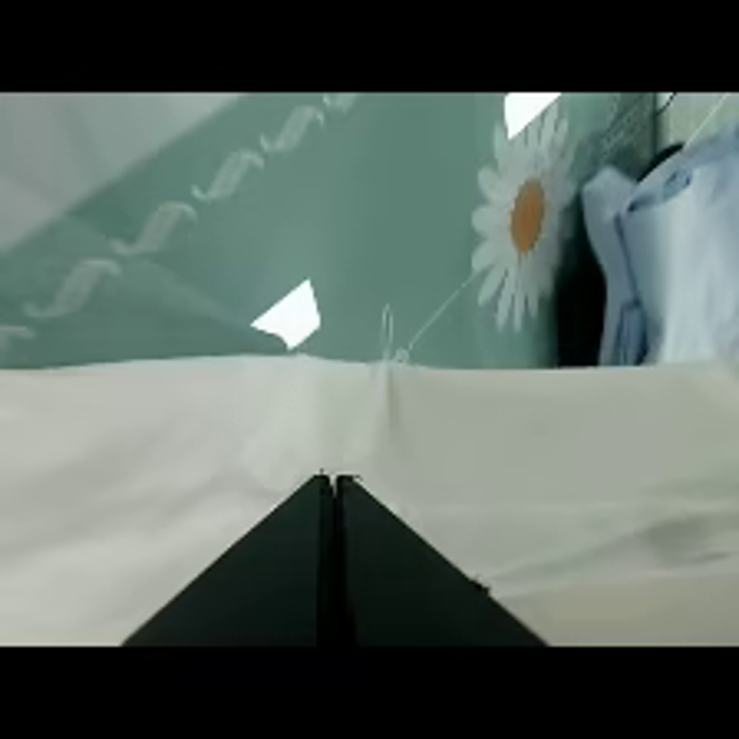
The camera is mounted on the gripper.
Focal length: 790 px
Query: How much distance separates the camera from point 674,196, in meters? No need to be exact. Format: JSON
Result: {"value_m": 0.45}
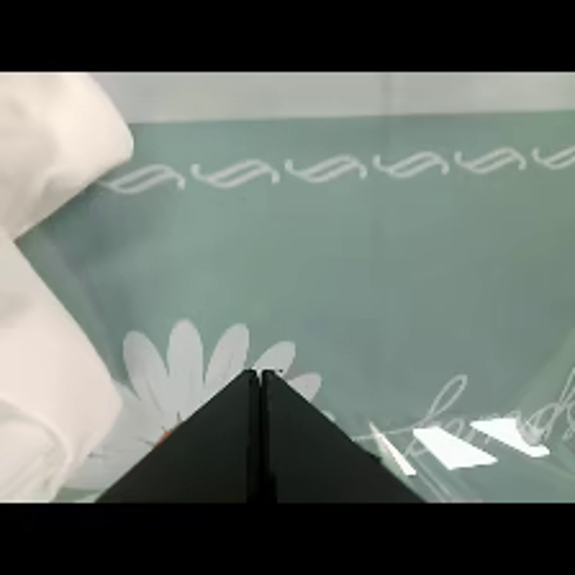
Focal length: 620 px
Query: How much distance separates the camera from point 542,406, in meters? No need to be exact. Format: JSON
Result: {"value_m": 0.29}
